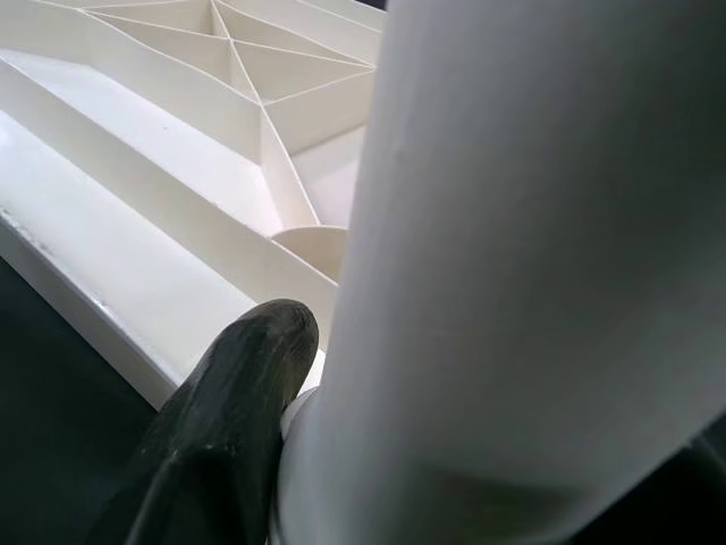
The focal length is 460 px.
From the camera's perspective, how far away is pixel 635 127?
43mm

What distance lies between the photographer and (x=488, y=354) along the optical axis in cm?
5.5

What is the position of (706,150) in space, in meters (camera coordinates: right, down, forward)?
(0.032, -0.011, 0.043)

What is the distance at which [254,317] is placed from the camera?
0.254 ft

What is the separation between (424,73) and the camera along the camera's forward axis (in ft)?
0.151

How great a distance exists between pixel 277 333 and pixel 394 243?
0.029 meters

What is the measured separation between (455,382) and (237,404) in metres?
0.028

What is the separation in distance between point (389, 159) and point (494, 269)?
17 mm

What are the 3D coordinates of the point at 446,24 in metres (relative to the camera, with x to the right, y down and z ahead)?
(0.008, -0.022, 0.042)

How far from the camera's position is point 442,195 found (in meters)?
0.051

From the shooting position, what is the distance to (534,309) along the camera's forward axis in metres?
0.052

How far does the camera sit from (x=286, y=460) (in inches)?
2.61

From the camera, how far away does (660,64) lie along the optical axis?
0.134 ft

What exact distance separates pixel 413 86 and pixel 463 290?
0.023 m

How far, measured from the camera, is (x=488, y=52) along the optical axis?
0.044m

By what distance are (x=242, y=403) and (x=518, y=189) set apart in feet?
0.143

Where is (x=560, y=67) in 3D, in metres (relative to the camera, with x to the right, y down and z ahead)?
(0.019, -0.019, 0.043)

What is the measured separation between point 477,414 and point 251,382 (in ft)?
0.101
